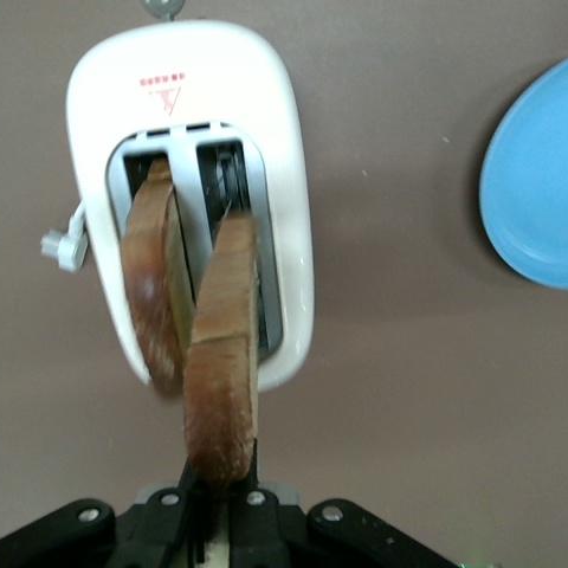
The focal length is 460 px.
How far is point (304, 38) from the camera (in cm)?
36.8
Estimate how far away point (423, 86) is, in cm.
37.7
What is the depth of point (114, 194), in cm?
26.0
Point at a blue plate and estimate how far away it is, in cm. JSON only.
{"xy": [554, 168], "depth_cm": 38.9}
